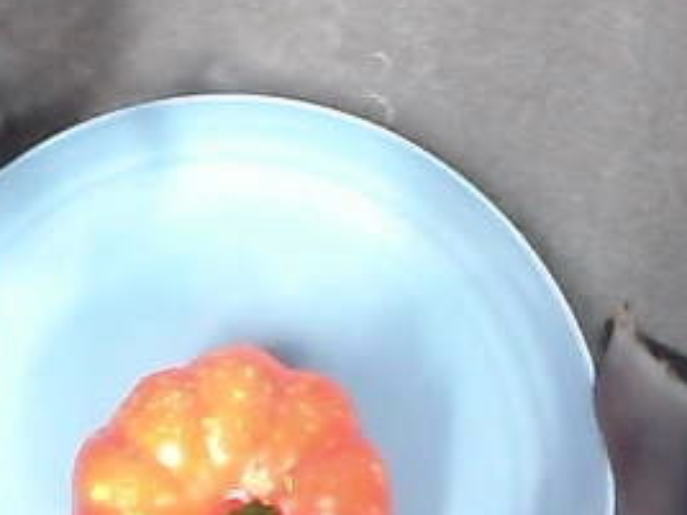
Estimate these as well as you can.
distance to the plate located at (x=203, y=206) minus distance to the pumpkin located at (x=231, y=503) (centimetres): 7.8
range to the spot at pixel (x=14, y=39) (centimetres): 36.6
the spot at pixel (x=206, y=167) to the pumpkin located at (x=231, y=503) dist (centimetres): 11.3
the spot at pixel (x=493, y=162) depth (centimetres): 36.1
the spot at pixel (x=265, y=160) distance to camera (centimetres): 34.4
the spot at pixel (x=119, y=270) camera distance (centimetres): 34.3
